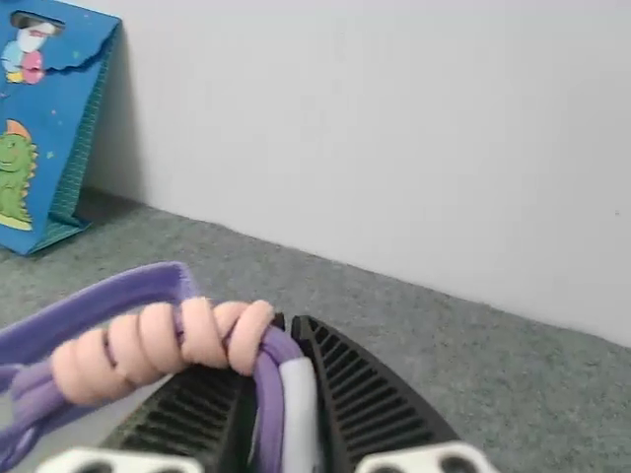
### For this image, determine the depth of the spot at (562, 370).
~39cm

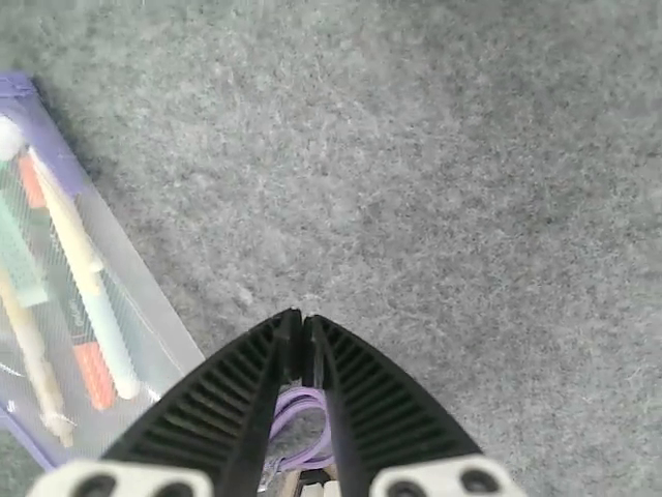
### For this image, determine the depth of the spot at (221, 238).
~25cm

